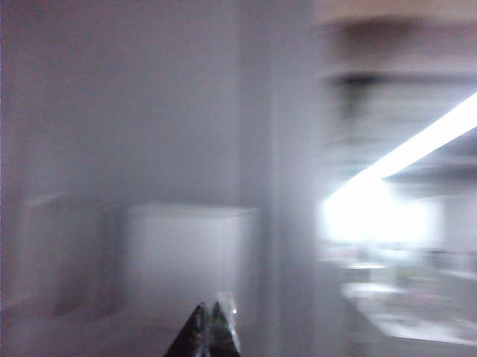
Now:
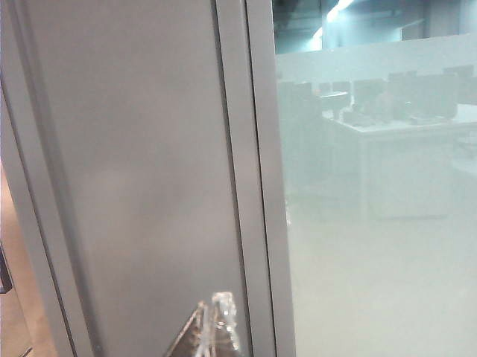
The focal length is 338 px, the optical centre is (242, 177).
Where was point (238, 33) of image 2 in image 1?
out of view
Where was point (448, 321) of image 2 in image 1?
out of view
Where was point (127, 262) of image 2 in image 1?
out of view
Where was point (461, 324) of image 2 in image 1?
out of view
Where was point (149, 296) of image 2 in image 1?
out of view
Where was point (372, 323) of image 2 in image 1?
out of view
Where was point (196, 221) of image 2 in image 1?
out of view
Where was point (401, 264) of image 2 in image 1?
out of view
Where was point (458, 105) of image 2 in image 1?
out of view
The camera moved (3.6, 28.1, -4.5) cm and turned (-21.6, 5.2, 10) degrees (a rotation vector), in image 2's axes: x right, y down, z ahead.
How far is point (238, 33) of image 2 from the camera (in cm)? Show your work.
Same point in image 1: out of view, so can't triangulate
Depth by eye: about 32.3 cm
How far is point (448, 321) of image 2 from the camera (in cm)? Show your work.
Same point in image 1: out of view, so can't triangulate
Depth by eye: about 44.8 cm
